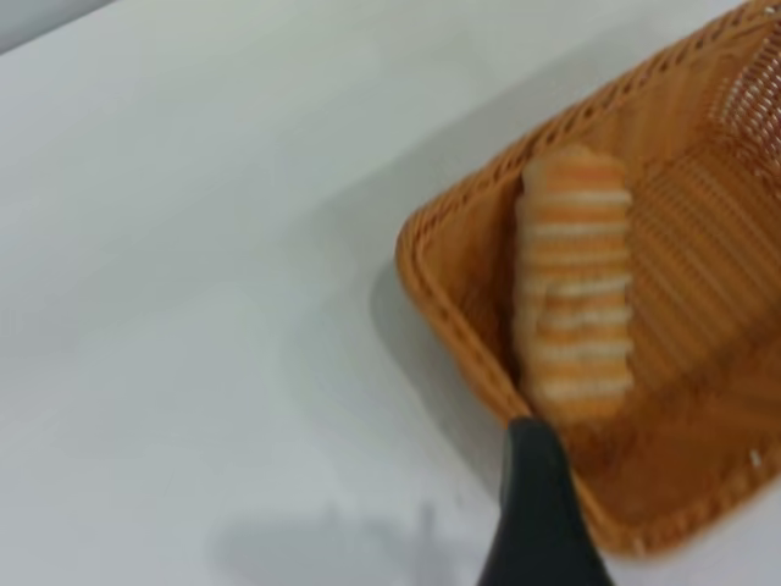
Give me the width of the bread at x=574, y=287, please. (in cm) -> 6.0 centimetres.
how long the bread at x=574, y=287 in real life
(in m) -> 0.147 metres.
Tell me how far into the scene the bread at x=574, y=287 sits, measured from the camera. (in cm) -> 38.6 centimetres.
